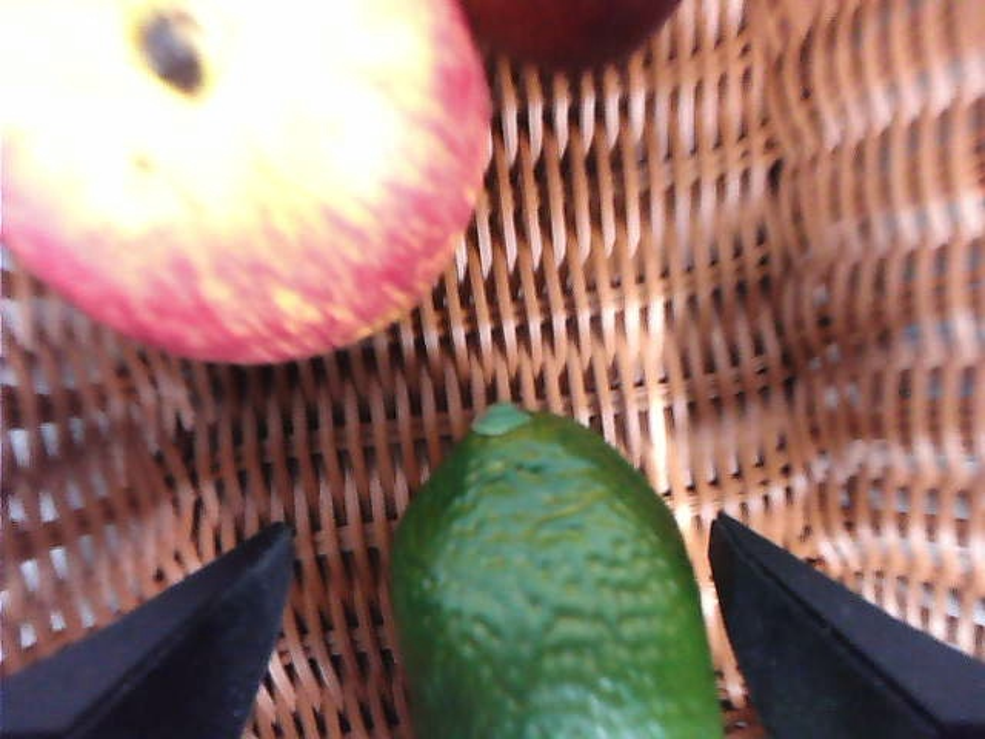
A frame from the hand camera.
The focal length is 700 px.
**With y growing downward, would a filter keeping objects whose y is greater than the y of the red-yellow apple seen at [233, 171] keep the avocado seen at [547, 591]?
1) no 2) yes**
2) yes

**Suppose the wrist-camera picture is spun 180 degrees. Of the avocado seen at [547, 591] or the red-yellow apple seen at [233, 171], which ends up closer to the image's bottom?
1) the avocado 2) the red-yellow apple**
2) the red-yellow apple

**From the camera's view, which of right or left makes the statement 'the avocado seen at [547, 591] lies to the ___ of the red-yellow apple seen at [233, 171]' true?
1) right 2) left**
1) right

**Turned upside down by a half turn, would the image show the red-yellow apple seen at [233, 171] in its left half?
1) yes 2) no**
2) no

